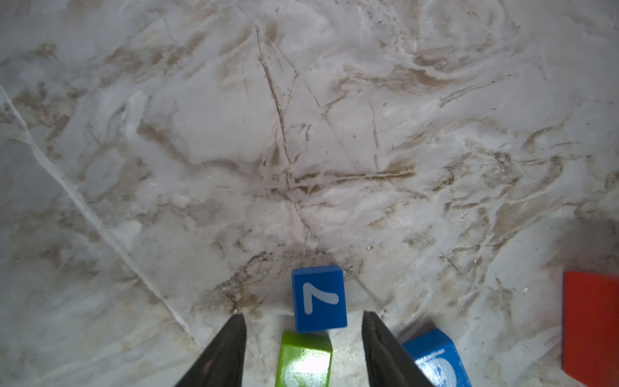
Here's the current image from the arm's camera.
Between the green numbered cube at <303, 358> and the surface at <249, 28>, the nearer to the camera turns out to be the green numbered cube at <303, 358>.
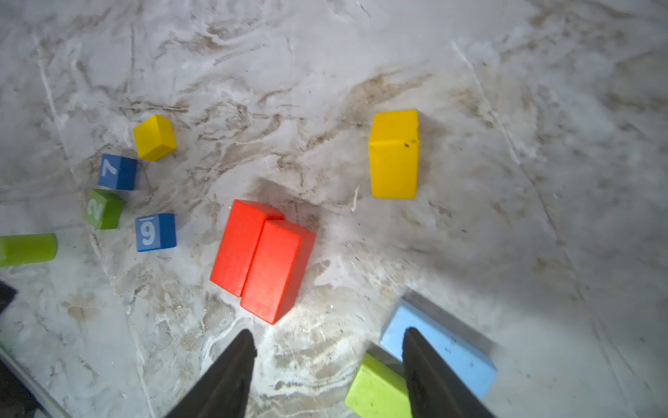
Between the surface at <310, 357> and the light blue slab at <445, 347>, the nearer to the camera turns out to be the light blue slab at <445, 347>.
